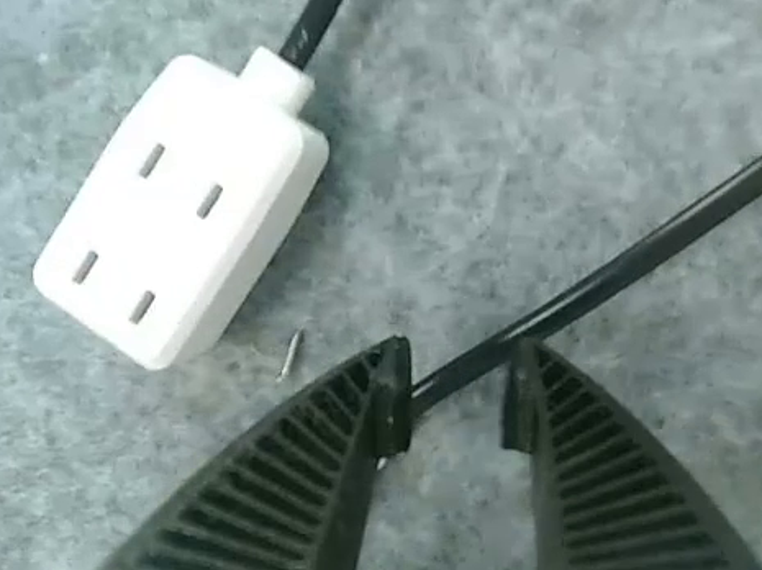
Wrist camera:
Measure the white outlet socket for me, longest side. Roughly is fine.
Estimated 6 cm.
